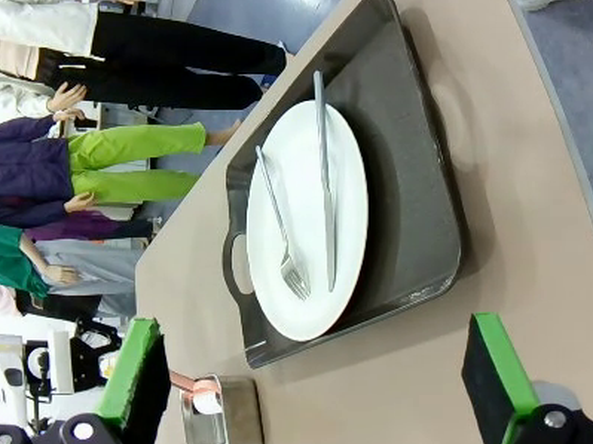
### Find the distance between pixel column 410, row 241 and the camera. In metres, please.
About 0.455 metres.

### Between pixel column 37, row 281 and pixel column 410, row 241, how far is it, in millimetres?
About 2471 millimetres.

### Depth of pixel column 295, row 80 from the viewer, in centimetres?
About 61.1 centimetres.

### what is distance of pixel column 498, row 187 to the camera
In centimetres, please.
About 37.6 centimetres.

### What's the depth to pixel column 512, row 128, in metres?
About 0.366 metres.

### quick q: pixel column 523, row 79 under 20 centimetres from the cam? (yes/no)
No.

